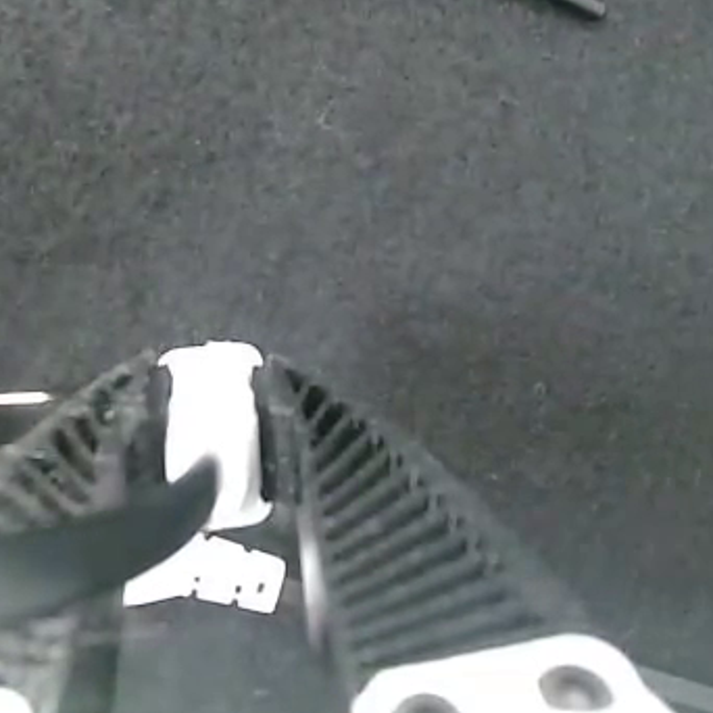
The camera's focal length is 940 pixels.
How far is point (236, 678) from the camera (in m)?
0.171
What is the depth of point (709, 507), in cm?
17.6
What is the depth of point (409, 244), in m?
0.184
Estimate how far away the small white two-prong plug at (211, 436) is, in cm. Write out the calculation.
True span ≈ 1.3 cm
Edge pixels: (165, 439), (259, 434)
Span in the image = √((259 - 165)² + (439 - 434)²) = 94 px
Distance = focal length × true span / span in the image = 940 × 1.3 / 94 = 13.0 cm
